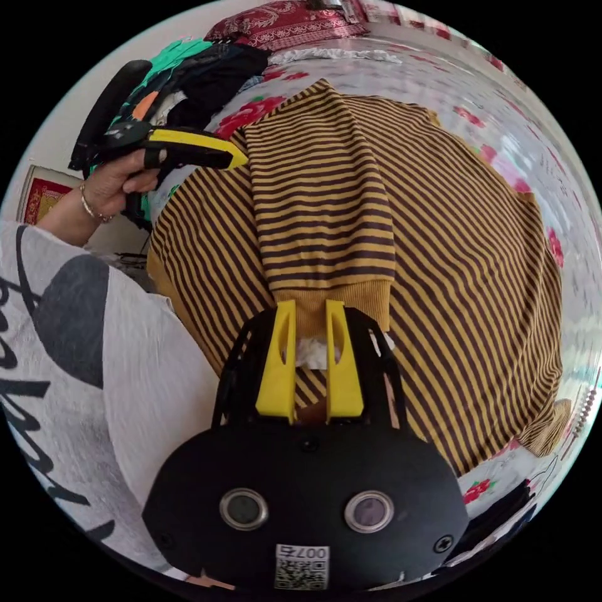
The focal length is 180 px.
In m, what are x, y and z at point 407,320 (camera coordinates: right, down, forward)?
(0.099, 0.011, 0.148)

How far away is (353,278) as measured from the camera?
0.14 m

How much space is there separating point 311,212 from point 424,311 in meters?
0.15

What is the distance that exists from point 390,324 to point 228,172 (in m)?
0.30

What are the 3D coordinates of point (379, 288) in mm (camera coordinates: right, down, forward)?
(63, -17, 134)

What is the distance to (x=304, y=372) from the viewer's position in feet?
0.57

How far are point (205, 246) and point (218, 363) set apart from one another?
154 mm

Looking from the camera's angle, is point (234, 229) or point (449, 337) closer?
point (449, 337)

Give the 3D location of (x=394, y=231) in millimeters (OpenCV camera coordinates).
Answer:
(91, -77, 152)

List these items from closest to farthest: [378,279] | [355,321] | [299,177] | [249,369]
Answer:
[249,369] < [355,321] < [378,279] < [299,177]

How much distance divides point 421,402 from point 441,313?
9.1 centimetres

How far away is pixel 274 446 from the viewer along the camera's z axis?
44 millimetres

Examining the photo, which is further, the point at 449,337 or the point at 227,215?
the point at 227,215

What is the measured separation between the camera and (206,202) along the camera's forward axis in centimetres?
21.4

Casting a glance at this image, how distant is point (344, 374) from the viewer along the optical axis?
7.1cm

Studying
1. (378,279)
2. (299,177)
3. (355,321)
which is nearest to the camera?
(355,321)

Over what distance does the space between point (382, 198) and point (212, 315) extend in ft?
0.75

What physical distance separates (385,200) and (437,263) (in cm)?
8.0

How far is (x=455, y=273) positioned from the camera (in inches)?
5.27

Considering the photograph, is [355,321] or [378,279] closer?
[355,321]

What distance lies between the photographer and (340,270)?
0.481 ft

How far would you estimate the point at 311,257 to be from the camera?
16.0 cm

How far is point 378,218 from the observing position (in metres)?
0.14
